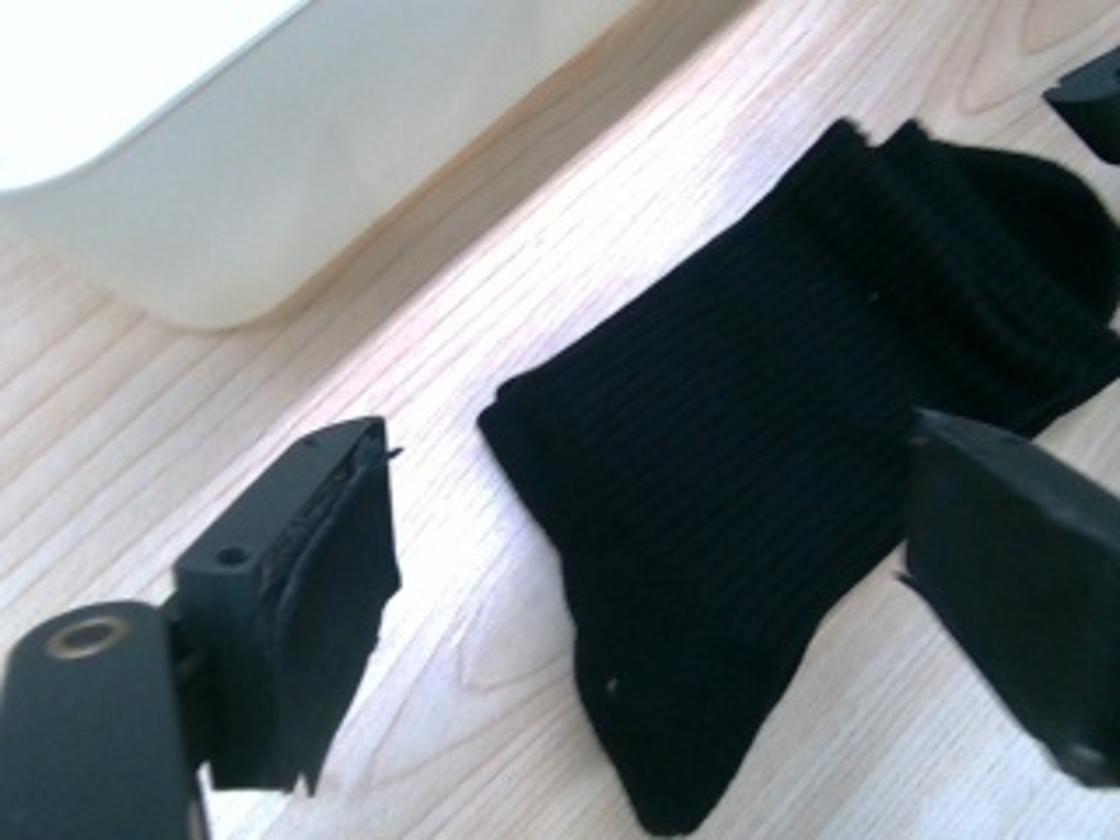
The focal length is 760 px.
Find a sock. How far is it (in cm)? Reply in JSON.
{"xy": [806, 435], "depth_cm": 17.3}
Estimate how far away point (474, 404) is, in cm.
18.4
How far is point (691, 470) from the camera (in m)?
0.169
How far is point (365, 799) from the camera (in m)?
0.161
